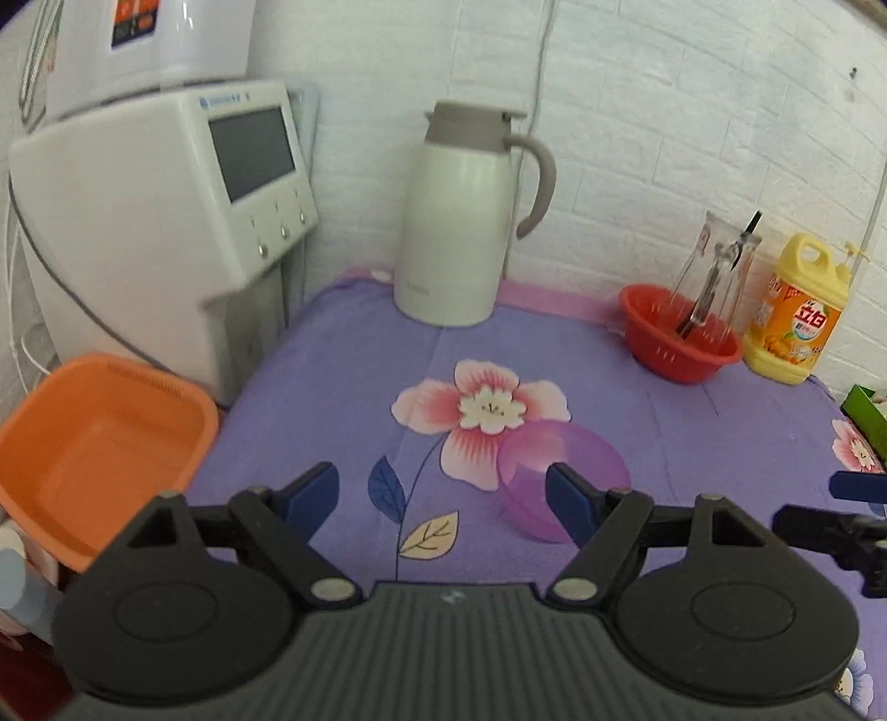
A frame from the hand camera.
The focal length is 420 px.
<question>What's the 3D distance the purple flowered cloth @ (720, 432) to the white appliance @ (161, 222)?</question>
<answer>approx. 25.7 inches</answer>
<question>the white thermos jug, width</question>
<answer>approx. 5.7 inches</answer>
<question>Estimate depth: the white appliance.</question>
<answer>approx. 12.7 inches</answer>
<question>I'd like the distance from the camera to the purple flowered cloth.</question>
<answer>approx. 16.1 inches</answer>
